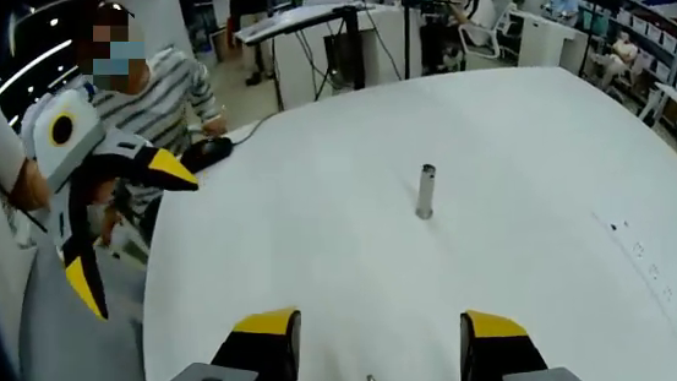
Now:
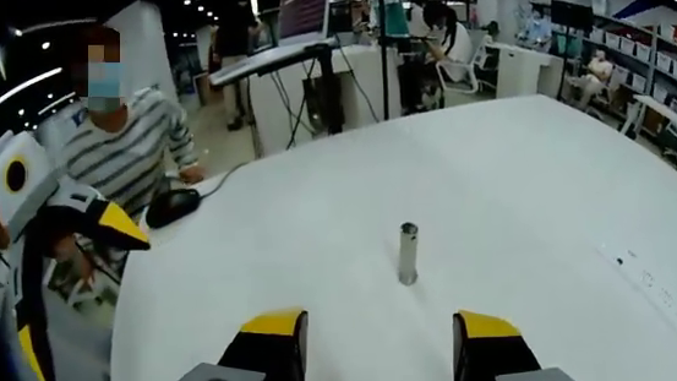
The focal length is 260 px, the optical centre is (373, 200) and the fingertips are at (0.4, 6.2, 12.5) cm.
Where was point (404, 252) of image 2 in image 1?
[422, 190]
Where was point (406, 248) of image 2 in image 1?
[424, 186]
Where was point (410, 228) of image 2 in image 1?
[429, 168]
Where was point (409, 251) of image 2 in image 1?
[427, 190]
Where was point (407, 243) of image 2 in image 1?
[425, 181]
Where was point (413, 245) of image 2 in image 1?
[430, 184]
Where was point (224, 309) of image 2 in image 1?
[251, 250]
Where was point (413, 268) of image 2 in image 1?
[429, 207]
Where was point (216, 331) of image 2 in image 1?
[244, 272]
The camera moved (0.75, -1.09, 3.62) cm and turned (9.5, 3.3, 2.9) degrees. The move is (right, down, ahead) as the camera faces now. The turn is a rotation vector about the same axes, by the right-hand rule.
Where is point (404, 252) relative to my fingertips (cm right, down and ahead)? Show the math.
In image 1: (422, 190)
Lens distortion: too large to triangulate
Estimated depth ~ 20.2 cm
Right of the camera ~ 2.5 cm
Down from the camera ~ 4.2 cm
Offset = (right, down, depth) - fingertips = (2.5, 4.2, 20.2) - (0.4, 6.2, 12.5) = (2.1, -2.0, 7.7) cm
Between the fingers? no
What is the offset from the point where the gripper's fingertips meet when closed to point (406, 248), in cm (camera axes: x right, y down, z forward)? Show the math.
In image 1: (424, 186)
Lens distortion: too large to triangulate
Estimated depth ~ 19.8 cm
Right of the camera = (x - centre x) * depth / focal length = (406 - 373) * 19.8 / 260 = 2.5 cm
Down from the camera = (y - centre y) * depth / focal length = (248 - 200) * 19.8 / 260 = 3.7 cm
Offset = (right, down, depth) - fingertips = (2.5, 3.7, 19.8) - (0.4, 6.2, 12.5) = (2.1, -2.5, 7.3) cm
Between the fingers? no
